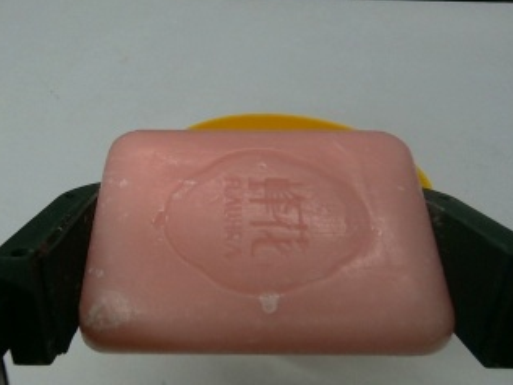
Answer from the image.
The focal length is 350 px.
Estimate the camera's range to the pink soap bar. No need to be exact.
around 0.07m

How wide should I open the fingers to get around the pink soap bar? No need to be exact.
around 0.05m

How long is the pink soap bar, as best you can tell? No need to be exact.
around 0.07m

